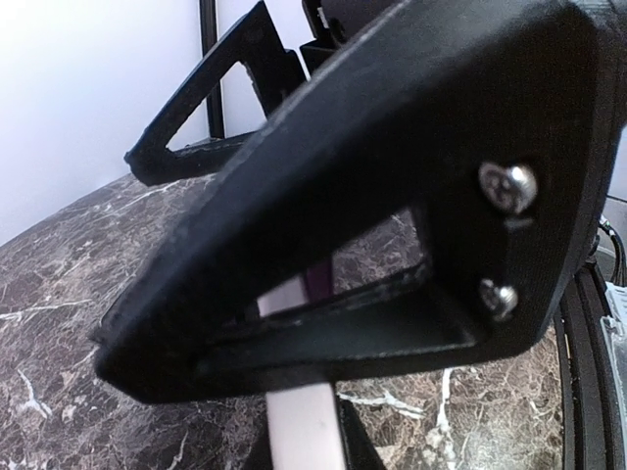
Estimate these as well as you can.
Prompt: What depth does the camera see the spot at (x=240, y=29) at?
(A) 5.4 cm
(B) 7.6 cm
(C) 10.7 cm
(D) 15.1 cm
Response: C

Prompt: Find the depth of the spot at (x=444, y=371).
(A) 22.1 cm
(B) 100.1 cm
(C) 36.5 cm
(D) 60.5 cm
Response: A

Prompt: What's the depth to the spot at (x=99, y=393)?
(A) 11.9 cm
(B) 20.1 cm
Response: B

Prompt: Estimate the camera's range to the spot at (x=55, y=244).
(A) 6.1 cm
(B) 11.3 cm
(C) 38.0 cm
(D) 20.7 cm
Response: C

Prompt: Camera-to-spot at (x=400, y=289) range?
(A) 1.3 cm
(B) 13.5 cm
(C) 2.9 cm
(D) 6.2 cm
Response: D

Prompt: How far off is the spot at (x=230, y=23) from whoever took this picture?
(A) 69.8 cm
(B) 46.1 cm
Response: A

